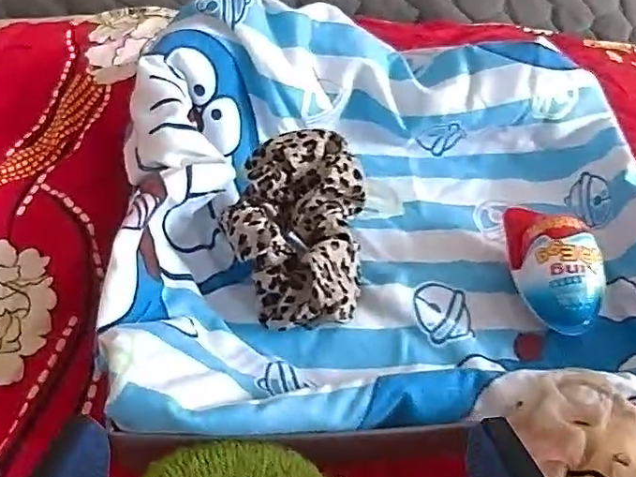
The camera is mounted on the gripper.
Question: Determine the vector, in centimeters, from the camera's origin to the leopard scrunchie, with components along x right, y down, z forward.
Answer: [-0.2, -2.4, 28.6]

